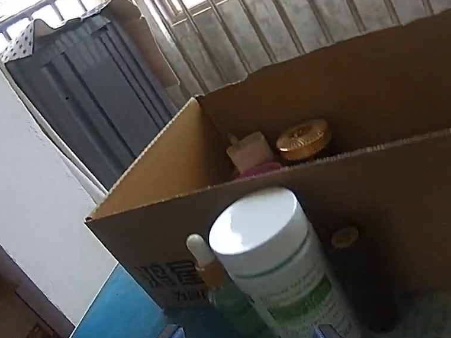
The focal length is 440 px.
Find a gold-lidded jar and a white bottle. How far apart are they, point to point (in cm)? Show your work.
Gold-lidded jar: at (303, 139), depth ≈ 41.8 cm
White bottle: at (283, 270), depth ≈ 22.2 cm
Offset in the image plane ≈ 11.1 cm
Depth offset = 41.8 - 22.2 = 19.6 cm
Distance = sqrt(offset in the image plane^2 + depth offset^2) = sqrt(11.1^2 + 19.6^2) = 22.5 cm
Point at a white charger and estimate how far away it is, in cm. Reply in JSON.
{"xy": [247, 151], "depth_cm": 45.5}
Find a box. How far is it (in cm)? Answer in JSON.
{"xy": [431, 205], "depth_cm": 23.1}
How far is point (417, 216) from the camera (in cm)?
23.9
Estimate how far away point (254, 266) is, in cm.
22.0
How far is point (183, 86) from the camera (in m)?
2.187
